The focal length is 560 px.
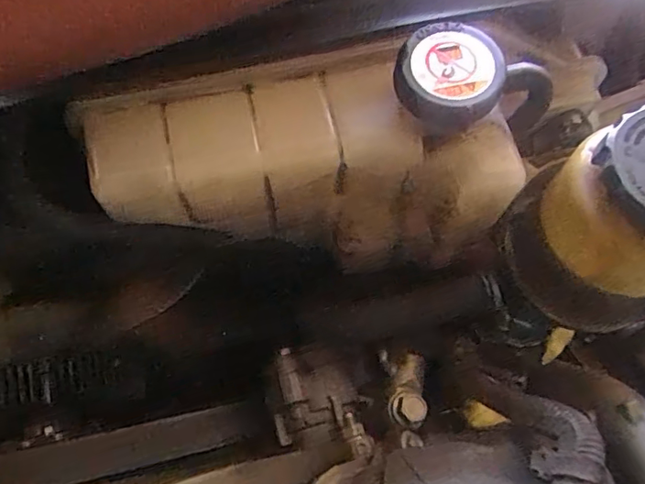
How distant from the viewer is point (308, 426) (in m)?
0.39

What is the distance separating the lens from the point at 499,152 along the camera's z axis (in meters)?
0.27

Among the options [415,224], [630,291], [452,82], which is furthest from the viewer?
[415,224]

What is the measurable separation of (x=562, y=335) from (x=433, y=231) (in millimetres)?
136

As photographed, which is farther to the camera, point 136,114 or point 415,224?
point 415,224

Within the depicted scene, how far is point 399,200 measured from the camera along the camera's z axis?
1.004ft

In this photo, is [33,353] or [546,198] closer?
[546,198]

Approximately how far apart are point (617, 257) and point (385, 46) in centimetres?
14.8

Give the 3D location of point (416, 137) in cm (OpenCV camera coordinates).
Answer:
(4.5, -5.0, 27.0)

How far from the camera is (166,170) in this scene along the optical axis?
26.0 centimetres

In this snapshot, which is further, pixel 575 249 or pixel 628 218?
pixel 575 249

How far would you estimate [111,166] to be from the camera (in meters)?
0.26

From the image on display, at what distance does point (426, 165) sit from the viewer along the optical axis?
278 mm

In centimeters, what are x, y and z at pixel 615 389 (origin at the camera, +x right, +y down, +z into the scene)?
(21.7, 10.9, 41.5)

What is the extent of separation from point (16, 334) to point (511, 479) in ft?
1.21

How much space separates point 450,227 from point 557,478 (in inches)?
5.36

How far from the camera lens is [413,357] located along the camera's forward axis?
1.215ft

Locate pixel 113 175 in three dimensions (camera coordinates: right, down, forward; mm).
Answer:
(-98, -31, 261)

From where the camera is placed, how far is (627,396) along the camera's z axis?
40.4 cm

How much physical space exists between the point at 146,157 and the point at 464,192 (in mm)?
157

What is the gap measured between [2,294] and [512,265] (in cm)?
37.3

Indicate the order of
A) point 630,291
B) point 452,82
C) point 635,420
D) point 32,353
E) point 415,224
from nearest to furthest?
point 452,82
point 630,291
point 415,224
point 635,420
point 32,353

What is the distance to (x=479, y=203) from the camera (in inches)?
11.35
